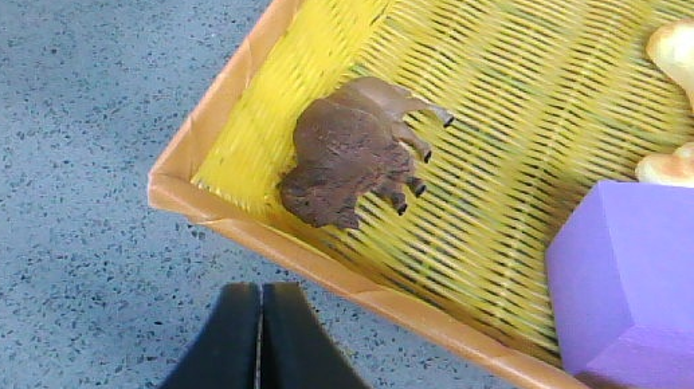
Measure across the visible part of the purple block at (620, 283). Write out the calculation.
Physical size ≈ 8.0 cm
Edges: (620, 183), (620, 385)
Apparent size = 385 - 183 = 202 px
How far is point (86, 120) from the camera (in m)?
0.33
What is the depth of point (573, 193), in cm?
31.6
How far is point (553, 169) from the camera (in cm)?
32.2
